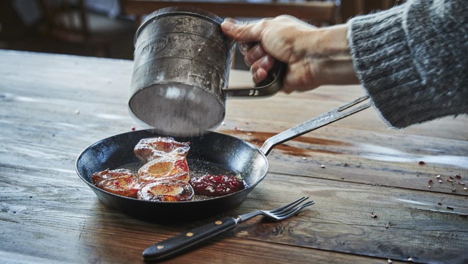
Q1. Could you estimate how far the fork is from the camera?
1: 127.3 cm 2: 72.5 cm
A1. 2

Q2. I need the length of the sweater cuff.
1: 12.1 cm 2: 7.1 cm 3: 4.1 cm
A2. 1

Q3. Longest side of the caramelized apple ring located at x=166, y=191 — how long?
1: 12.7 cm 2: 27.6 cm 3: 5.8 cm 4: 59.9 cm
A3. 3

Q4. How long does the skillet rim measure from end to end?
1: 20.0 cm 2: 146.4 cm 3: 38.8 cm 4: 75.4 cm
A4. 1

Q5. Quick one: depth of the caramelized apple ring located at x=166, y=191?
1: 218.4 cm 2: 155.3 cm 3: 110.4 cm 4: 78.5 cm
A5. 4

